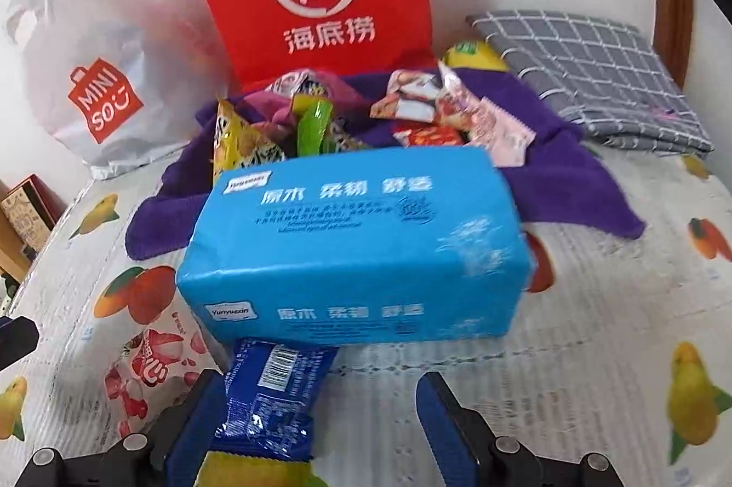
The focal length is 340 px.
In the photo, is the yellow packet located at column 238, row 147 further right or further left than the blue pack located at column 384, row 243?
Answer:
left
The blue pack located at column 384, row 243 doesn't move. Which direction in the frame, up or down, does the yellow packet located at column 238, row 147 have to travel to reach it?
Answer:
down
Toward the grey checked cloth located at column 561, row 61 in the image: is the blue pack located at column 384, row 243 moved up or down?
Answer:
up
